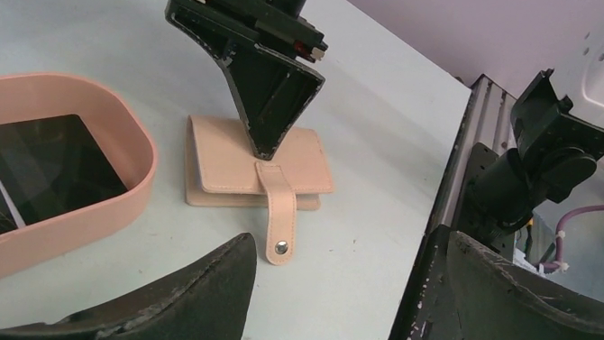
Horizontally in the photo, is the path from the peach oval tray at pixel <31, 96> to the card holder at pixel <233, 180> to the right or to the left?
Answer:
Right
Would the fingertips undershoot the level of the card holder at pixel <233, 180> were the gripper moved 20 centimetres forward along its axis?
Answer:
Nope
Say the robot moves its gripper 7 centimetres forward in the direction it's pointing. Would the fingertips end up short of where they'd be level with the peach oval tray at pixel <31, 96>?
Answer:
Yep
